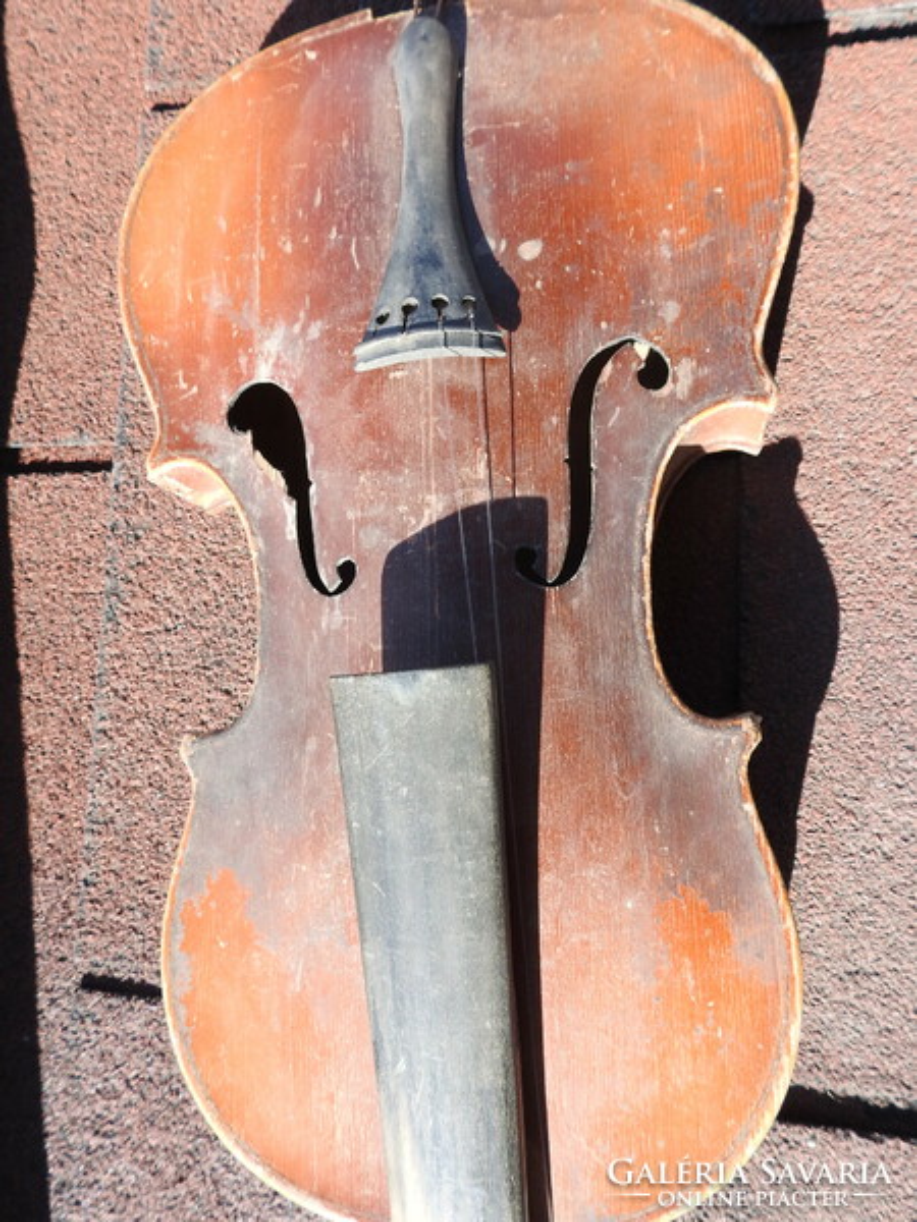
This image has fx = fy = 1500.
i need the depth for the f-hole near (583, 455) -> 43.5 centimetres from the camera.
